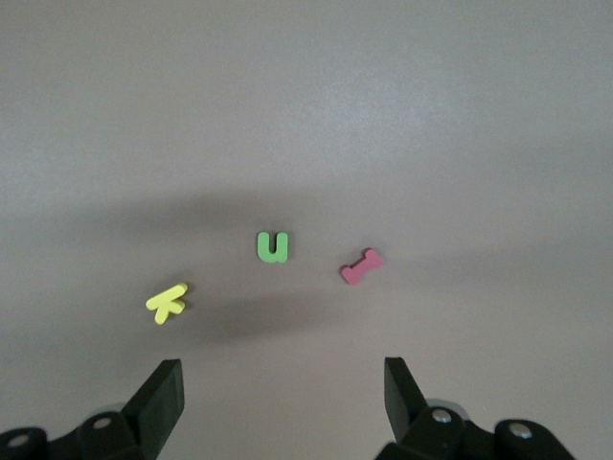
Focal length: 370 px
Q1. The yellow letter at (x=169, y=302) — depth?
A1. 29.1 cm.

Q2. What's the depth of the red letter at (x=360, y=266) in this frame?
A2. 29.4 cm.

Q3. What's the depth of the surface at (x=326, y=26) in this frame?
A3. 26.7 cm.

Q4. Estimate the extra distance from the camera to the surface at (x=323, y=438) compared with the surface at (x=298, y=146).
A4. 4.8 cm.

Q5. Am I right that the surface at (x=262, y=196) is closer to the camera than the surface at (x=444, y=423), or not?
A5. Nope.

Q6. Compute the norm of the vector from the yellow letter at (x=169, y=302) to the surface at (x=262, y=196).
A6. 11.1 cm.

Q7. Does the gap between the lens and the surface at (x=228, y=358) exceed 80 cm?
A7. Nope.

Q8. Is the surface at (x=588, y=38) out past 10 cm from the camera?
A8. Yep.

